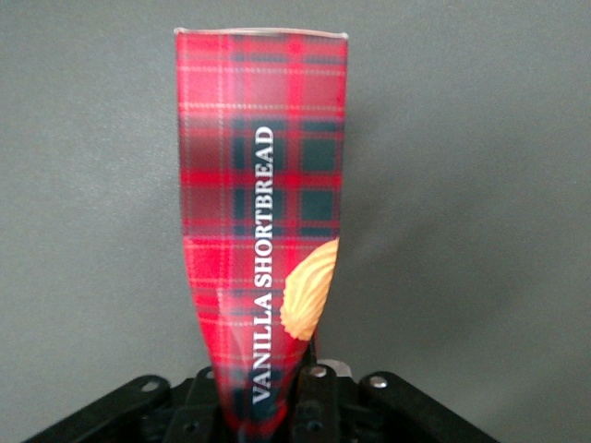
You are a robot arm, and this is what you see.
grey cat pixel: not visible
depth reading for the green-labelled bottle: not in the image
